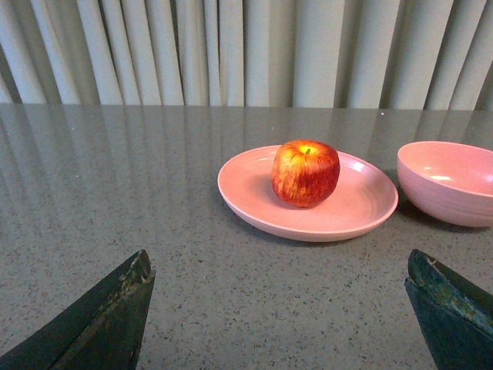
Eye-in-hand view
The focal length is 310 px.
Prompt: Does the apple surpass 5cm in width?
(A) Yes
(B) No
Response: A

Prompt: Can you tell me whether the apple or the plate is closer to the camera?
(A) the apple
(B) the plate
Response: A

Prompt: If I drew a straight line from the apple located at (x=306, y=173) to the plate located at (x=247, y=190), how long would it be?
(A) 9cm
(B) 4cm
(C) 34cm
(D) 17cm
Response: A

